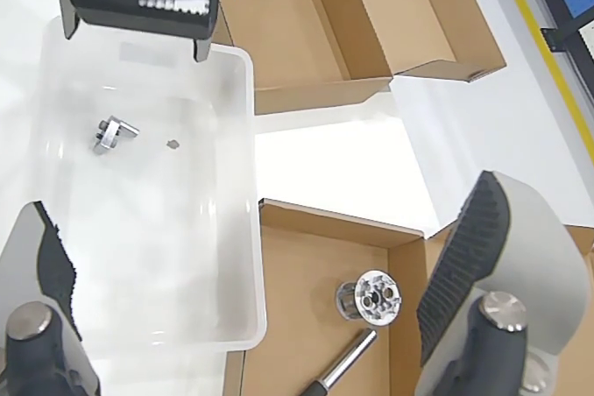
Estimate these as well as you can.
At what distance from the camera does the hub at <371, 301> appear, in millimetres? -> About 446 mm
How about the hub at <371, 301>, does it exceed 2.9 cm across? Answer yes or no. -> Yes
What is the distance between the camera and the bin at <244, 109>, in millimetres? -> About 433 mm
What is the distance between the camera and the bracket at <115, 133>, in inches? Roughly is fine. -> About 18 in
